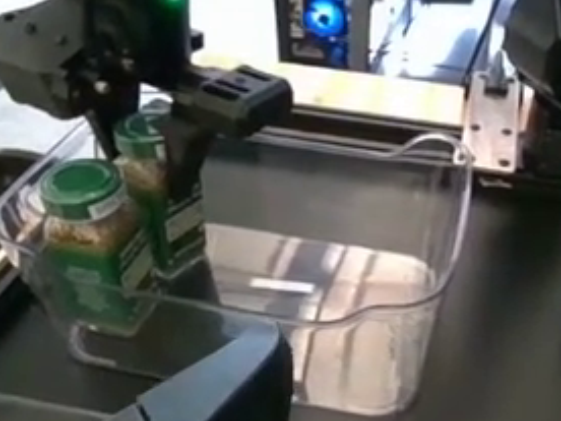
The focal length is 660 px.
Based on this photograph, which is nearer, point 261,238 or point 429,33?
point 261,238

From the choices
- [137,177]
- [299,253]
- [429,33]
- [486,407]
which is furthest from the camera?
[429,33]

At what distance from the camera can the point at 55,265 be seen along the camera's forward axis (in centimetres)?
41.2

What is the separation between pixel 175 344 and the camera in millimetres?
434

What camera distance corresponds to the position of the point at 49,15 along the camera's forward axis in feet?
1.204

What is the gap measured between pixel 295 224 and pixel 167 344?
14.7 cm

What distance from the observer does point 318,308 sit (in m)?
0.455

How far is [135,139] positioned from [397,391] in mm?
221

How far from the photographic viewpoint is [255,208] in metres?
0.550

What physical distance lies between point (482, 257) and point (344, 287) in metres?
0.113

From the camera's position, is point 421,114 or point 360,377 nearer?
point 360,377

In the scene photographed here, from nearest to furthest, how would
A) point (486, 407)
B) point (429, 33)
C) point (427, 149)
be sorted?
point (486, 407)
point (427, 149)
point (429, 33)

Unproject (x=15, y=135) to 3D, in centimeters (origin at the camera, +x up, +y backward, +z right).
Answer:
(23.3, -226.7, -81.6)

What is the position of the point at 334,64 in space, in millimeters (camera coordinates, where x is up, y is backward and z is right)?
(464, -2121, 177)

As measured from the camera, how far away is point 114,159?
0.432 metres

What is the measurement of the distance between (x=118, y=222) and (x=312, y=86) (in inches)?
13.94

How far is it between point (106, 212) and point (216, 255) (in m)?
0.131

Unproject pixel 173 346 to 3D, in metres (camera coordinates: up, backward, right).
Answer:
(-0.087, -0.433, -0.065)

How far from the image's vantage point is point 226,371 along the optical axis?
0.281ft

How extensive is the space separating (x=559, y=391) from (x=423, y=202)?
0.207m

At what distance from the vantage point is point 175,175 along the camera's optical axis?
17.18 inches

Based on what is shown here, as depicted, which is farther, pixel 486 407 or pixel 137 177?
pixel 137 177

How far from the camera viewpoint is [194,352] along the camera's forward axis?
1.404 feet
